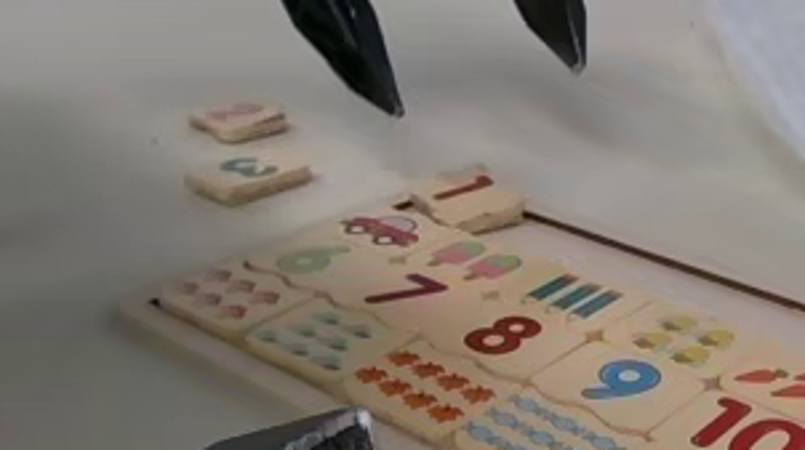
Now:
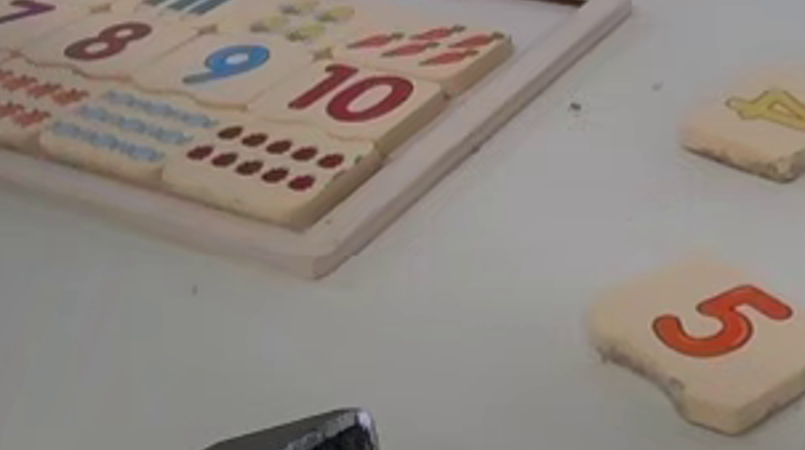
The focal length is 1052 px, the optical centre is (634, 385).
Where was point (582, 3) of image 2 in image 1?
out of view
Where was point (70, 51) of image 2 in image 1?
[470, 341]
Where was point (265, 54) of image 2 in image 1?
[656, 375]
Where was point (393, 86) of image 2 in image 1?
[789, 434]
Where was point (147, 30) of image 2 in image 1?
[538, 328]
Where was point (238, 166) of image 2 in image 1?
out of view
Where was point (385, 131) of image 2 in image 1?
out of view
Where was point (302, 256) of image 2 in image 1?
out of view
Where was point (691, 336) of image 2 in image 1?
out of view
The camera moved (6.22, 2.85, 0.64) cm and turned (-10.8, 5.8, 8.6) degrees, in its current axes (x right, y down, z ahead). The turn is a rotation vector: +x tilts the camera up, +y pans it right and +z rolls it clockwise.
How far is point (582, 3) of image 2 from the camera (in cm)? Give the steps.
Same point in image 1: out of view, so can't triangulate
Estimated depth ≈ 26.8 cm
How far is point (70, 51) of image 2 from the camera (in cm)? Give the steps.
Same point in image 1: (470, 341)
Lens distortion: too large to triangulate
Estimated depth ≈ 24.9 cm
